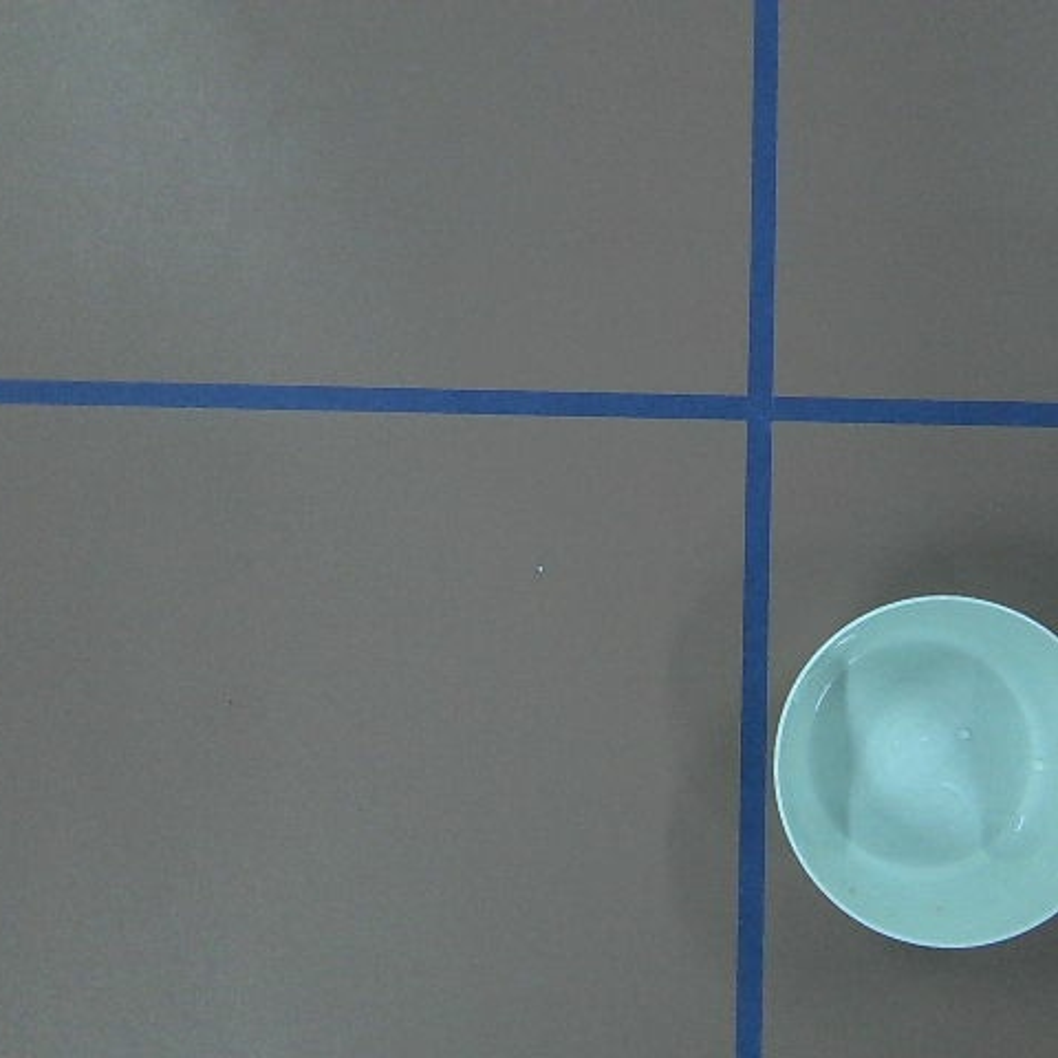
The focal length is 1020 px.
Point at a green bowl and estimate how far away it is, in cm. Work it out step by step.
Position in the image: (948, 761)
Edge pixels: (947, 596), (947, 946)
Span in pixels = 946 - 596 = 350 px
True span ≈ 12.4 cm
Depth = focal length · true span / span in pixels = 1020 · 12.4 / 350 = 36.1 cm
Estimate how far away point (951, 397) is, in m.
0.414
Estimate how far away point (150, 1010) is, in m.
0.399
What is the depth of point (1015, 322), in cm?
41.6
